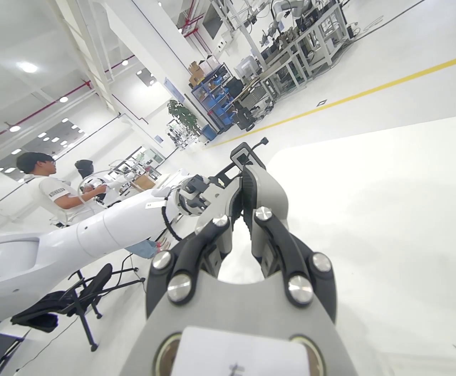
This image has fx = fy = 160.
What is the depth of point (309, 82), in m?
3.402
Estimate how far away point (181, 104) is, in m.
5.323
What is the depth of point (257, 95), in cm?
400.3
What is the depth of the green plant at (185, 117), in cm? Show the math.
True size ≈ 132.9 cm
Edge pixels: (168, 102), (199, 129)
Size in pixels = √((199 - 168)² + (129 - 102)²) = 41 px
Depth = focal length · true size / size in pixels = 160 · 132.9 / 41 = 518.6 cm
